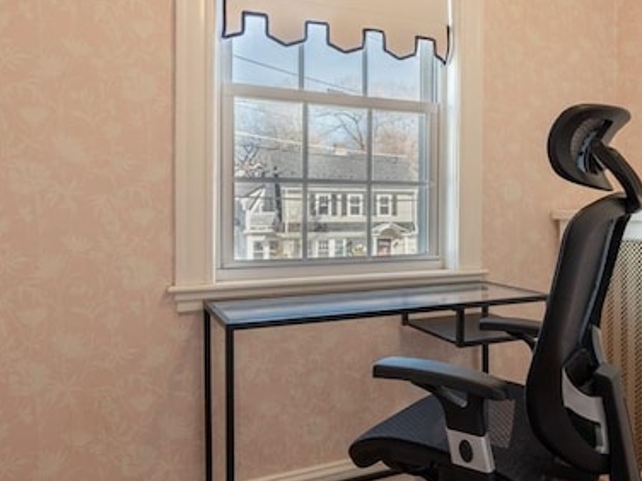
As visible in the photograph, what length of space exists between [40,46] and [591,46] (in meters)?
2.17

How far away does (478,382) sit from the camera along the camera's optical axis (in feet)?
3.60

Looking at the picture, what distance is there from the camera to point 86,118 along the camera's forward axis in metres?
1.77

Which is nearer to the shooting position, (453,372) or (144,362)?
(453,372)

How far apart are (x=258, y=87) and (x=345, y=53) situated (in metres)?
0.35

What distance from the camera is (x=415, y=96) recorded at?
7.40ft

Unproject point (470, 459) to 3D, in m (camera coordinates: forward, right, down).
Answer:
(1.13, 0.30, 0.43)

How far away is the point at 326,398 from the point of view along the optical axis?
2103mm

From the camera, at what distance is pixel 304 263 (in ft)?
6.94

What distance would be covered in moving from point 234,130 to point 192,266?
1.61 ft

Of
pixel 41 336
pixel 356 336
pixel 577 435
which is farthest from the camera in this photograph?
pixel 356 336

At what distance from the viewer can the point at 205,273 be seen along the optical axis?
6.28 ft

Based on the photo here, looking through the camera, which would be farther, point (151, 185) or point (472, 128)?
point (472, 128)

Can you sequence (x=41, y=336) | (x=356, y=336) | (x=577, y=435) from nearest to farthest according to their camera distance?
(x=577, y=435), (x=41, y=336), (x=356, y=336)

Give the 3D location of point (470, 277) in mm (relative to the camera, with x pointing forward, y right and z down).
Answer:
(2258, 599, 146)

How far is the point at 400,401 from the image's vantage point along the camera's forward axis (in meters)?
2.19

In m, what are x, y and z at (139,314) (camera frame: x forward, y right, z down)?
(1.86, -0.55, 0.23)

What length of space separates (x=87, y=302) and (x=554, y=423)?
4.43 feet

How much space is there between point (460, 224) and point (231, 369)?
3.62ft

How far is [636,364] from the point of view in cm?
214

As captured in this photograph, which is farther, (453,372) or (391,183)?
(391,183)

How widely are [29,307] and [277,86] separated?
1.05m

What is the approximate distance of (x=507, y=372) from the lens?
2.38 meters
